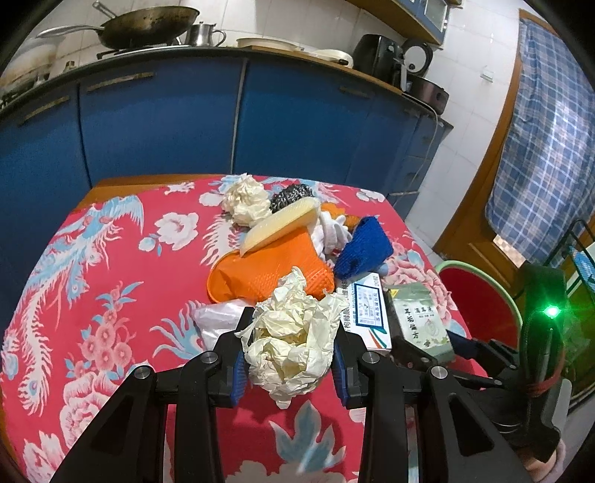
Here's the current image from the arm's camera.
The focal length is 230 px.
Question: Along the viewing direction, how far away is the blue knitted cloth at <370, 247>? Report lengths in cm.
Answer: Around 19.7 cm

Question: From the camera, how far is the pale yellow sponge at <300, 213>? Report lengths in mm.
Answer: Around 205 mm

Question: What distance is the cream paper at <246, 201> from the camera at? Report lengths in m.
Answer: Around 0.261 m

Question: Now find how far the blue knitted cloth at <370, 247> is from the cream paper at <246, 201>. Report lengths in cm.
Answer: Around 14.9 cm

